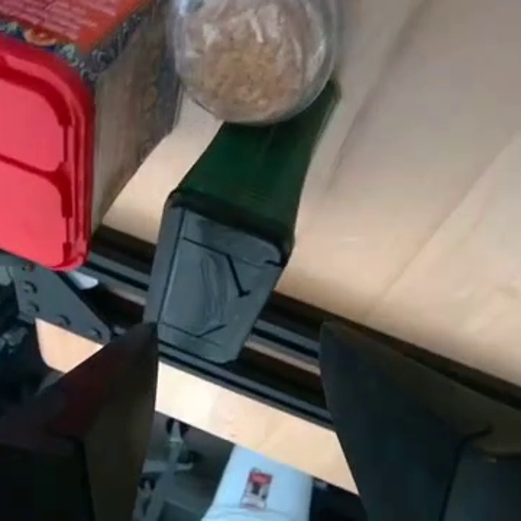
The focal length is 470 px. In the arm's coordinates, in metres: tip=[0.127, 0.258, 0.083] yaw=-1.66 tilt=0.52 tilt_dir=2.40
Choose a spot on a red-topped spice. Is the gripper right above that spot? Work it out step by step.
Red-topped spice: at (9, 132)
Going straight down, the gripper lands at: (249, 326)
Error right in the picture ≈ -0.057 m
Error up in the picture ≈ 0.041 m
Picture right, in the arm's axes = (cos(yaw), sin(yaw)) = (cos(-1.66), sin(-1.66)) = (-0.089, -0.996)
Picture up, in the arm's axes = (-sin(yaw), cos(yaw)) = (0.996, -0.089)
Move = error right × picture right + error up × picture up = -0.057 × (-0.089, -0.996) + 0.041 × (0.996, -0.089) = (0.046, 0.053) m
Target = tip + move = (0.127, 0.258) + (0.046, 0.053) = (0.173, 0.311) m
Distance to move = √(0.046² + 0.053²) = 0.070 m
Lined up (within 0.02 m)? 0.070 ≥ 0.02, so no
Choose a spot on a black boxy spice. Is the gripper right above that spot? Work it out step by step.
Black boxy spice: at (232, 239)
Going straight down, the gripper lands at: (249, 326)
Error right in the picture ≈ -0.006 m
Error up in the picture ≈ 0.024 m
Picture right, in the arm's axes = (cos(yaw), sin(yaw)) = (cos(-1.66), sin(-1.66)) = (-0.089, -0.996)
Picture up, in the arm's axes = (-sin(yaw), cos(yaw)) = (0.996, -0.089)
Move = error right × picture right + error up × picture up = -0.006 × (-0.089, -0.996) + 0.024 × (0.996, -0.089) = (0.024, 0.004) m
Target = tip + move = (0.127, 0.258) + (0.024, 0.004) = (0.151, 0.262) m
Distance to move = √(0.024² + 0.004²) = 0.024 m
Lined up (within 0.02 m)? 0.024 ≥ 0.02, so no
